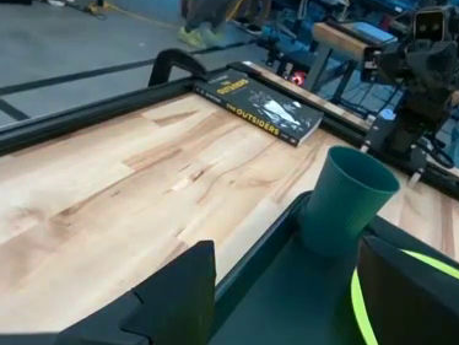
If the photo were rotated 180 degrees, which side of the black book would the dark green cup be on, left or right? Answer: Left
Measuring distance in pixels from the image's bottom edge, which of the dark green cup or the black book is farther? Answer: The black book
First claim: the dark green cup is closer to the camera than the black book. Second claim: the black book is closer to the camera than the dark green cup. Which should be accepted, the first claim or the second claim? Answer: The first claim
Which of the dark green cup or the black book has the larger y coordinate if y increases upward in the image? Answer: The black book
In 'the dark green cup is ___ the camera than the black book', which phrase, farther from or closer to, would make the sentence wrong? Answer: Farther from
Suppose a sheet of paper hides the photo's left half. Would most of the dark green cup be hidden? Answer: No
